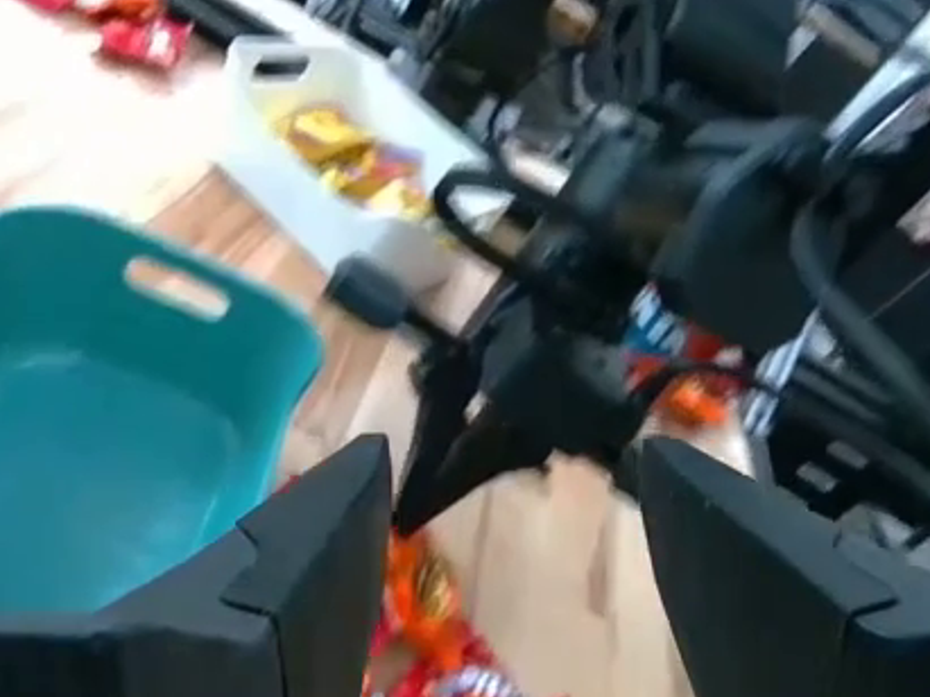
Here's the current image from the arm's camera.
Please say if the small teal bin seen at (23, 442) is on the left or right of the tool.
Left

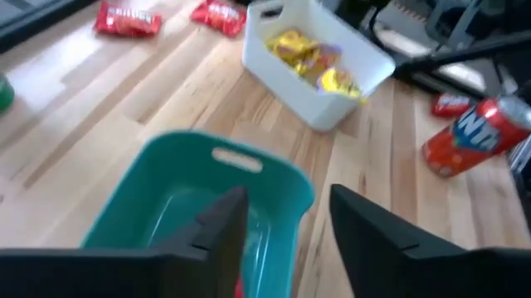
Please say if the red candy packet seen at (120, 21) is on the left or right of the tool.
Left

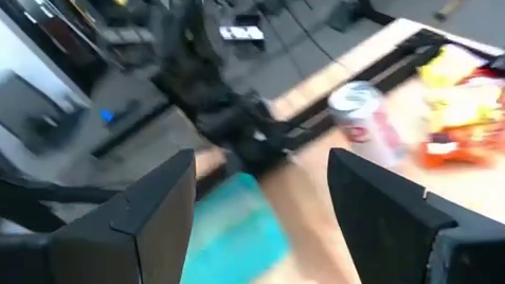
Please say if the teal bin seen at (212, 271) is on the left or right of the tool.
Left

